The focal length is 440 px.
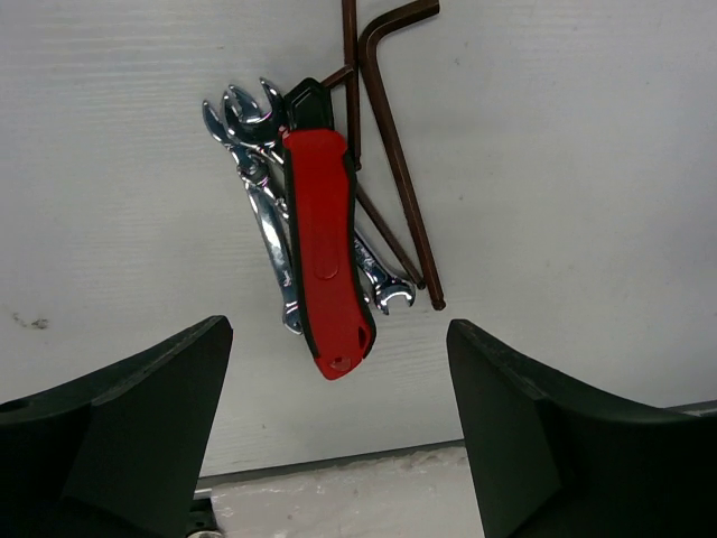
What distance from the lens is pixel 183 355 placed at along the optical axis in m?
0.109

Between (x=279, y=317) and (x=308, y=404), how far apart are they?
0.071 meters

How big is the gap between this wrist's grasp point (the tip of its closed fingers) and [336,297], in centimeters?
7.5

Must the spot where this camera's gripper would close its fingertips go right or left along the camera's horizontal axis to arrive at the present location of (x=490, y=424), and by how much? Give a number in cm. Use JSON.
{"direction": "right", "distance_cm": 3.8}

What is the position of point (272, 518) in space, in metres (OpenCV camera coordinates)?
(-0.062, 0.186, 0.333)

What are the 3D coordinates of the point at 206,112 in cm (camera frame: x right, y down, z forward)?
(-6.5, -7.2, 19.2)

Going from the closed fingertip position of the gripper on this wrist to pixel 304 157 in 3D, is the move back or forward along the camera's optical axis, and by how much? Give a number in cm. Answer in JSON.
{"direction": "forward", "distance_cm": 3.8}

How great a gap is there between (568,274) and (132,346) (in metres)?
0.263

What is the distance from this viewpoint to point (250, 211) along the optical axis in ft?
0.717

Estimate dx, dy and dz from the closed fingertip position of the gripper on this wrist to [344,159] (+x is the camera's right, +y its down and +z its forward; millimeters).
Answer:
(1, -68, 42)

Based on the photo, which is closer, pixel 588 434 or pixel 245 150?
pixel 588 434

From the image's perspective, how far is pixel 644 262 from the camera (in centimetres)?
27.9

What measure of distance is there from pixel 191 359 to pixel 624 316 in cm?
29.5

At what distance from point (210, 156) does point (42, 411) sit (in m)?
0.155

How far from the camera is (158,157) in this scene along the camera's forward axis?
199mm

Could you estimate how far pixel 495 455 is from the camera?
0.326ft

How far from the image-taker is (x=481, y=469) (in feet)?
0.363

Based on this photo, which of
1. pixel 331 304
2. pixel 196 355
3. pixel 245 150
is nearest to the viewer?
pixel 196 355

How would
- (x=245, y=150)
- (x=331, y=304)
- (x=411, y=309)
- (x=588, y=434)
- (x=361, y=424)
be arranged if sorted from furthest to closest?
(x=361, y=424) > (x=411, y=309) > (x=331, y=304) > (x=245, y=150) > (x=588, y=434)

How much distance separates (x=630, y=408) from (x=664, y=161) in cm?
23.5

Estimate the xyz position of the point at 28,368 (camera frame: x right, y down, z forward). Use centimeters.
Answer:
(-17.9, 5.1, 23.8)

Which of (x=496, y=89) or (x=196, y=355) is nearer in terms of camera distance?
(x=196, y=355)

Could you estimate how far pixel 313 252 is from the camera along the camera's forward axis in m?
0.209

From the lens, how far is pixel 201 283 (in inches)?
9.15

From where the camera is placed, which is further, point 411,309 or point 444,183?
point 411,309

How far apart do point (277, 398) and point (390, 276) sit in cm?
11.0

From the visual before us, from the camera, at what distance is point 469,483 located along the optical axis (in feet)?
1.169
